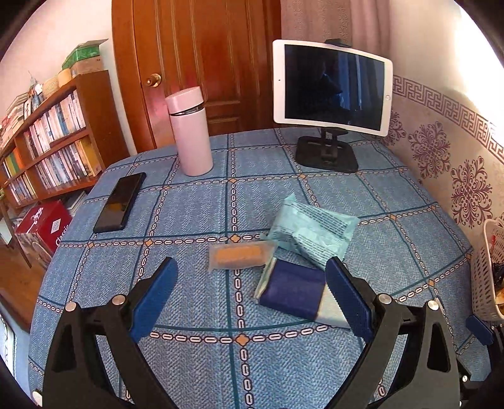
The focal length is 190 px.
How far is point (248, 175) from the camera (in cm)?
35.5
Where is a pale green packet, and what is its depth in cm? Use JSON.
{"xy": [310, 231], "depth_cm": 21.4}
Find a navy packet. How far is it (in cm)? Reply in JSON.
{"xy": [293, 291], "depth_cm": 17.6}
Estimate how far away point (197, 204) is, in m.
0.301
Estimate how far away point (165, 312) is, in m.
0.175
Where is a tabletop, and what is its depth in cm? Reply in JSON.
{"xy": [195, 208], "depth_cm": 29.6}
